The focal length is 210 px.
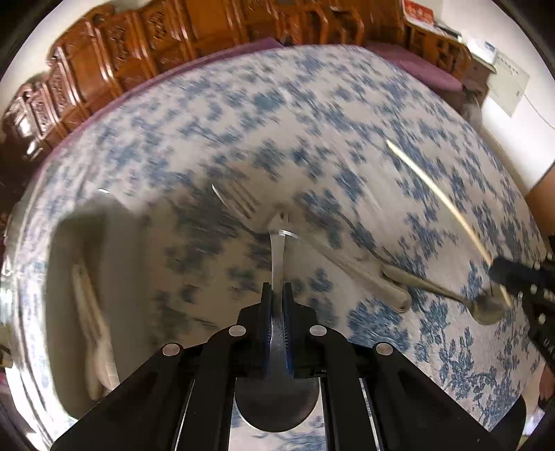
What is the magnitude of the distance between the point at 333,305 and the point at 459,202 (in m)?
0.183

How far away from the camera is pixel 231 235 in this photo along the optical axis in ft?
0.574

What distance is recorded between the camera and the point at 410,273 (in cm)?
14.6

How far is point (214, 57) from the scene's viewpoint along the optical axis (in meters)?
0.679

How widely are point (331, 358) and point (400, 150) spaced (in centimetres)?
23.2

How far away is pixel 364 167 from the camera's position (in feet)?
0.635

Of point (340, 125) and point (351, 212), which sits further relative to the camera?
point (340, 125)

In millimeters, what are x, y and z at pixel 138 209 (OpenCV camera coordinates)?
(-154, -30, 199)

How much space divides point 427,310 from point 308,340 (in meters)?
0.124

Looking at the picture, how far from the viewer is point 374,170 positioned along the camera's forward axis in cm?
19.1

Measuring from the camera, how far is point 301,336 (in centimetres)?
7.5

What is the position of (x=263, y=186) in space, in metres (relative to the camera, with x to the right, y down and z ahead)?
(-0.013, -0.046, 0.193)

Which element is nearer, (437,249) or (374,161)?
(437,249)

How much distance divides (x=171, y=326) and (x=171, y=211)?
0.110m

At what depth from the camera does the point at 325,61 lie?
0.326 metres

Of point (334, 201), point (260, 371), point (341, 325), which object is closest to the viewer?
point (260, 371)

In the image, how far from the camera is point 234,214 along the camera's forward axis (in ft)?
0.601
